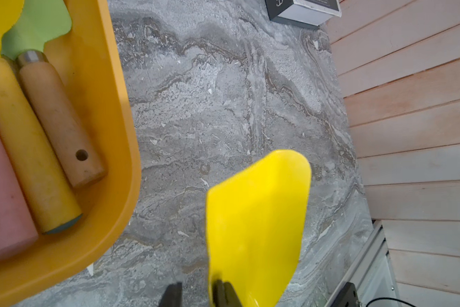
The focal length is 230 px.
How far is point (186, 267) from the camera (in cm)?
21.6
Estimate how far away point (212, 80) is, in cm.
26.5
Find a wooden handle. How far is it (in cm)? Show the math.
Position in the image: (40, 78)
Edge pixels: (31, 62), (90, 182)
Size in the image = √((90 - 31)² + (182 - 62)²) = 134 px
True size ≈ 8.0 cm
Distance = focal length × true size / size in the image = 230 × 8.0 / 134 = 13.7 cm
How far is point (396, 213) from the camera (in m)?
0.513
